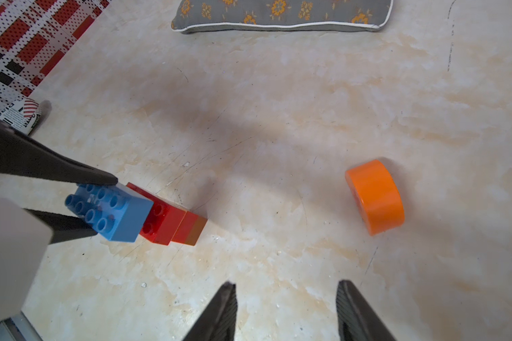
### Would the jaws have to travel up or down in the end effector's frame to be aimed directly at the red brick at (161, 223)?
In the gripper's own frame, the vertical direction toward the red brick at (161, 223) is down.

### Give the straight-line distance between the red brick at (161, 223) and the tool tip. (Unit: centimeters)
The distance separating the red brick at (161, 223) from the fingertips is 14.8 centimeters.

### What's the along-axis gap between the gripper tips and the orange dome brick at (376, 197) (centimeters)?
Measured along the approach axis, the fingertips are short of the orange dome brick at (376, 197) by 10.8 centimeters.

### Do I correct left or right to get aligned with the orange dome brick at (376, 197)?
The side of the gripper that the orange dome brick at (376, 197) is on is the right.

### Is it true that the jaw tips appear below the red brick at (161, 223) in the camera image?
Yes.

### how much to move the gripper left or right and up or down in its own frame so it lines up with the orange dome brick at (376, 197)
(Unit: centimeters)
The in-plane displacement from the gripper axis to the orange dome brick at (376, 197) amounts to 8.0 centimeters to the right and 2.0 centimeters down.

